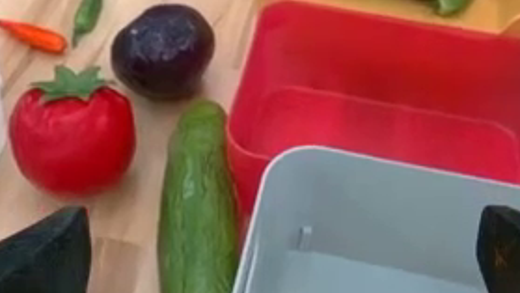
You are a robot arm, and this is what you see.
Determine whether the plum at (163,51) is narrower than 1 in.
No.

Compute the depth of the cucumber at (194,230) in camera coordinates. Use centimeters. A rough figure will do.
The distance between the lens and the cucumber at (194,230) is 29 cm.

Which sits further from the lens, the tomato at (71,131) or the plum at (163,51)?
Seen from the camera, of the plum at (163,51) and the tomato at (71,131) the further one is the plum.

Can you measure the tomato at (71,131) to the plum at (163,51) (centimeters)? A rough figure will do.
As the crow flies, the tomato at (71,131) to the plum at (163,51) is 8 cm.

